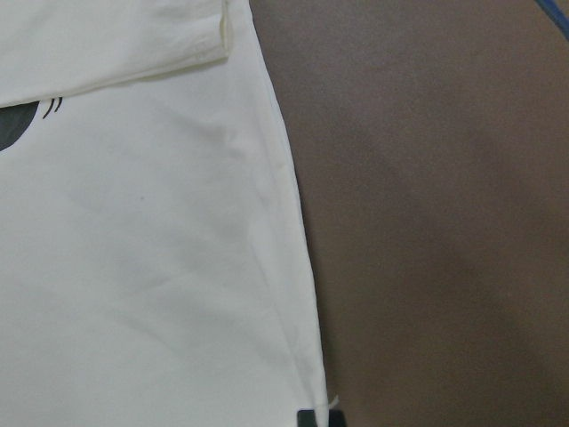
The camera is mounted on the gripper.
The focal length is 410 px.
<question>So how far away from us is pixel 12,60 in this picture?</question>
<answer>That's 316 millimeters.</answer>
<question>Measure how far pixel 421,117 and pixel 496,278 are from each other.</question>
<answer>Around 91 millimeters.</answer>
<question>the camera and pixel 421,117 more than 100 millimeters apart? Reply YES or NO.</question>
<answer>YES</answer>
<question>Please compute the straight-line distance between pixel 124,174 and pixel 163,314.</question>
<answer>94 millimeters</answer>
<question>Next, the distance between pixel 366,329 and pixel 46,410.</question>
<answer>About 191 millimeters.</answer>
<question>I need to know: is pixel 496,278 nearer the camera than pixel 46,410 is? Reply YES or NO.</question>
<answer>YES</answer>
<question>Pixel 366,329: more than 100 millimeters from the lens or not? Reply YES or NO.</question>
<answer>YES</answer>
